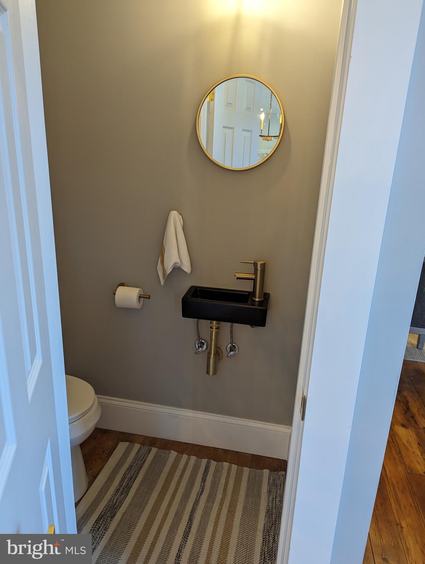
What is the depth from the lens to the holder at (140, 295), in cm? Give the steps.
Opposite edges: (113, 291), (150, 295)
Physical span across the view ≈ 18.2 cm
Span in pixels = √((150 − 113)² + (295 − 291)²) = 37 px
Focal length ≈ 390 px
Depth = focal length × physical span / span in pixels = 390 × 18.2 / 37 = 191.8 cm
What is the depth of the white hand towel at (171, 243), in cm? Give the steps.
Opposite edges: (175, 210), (186, 273)
Physical span across the view ≈ 29.5 cm
Span in pixels = √((186 − 175)² + (273 − 210)²) = 64 px
Depth = focal length × physical span / span in pixels = 390 × 29.5 / 64 = 179.8 cm
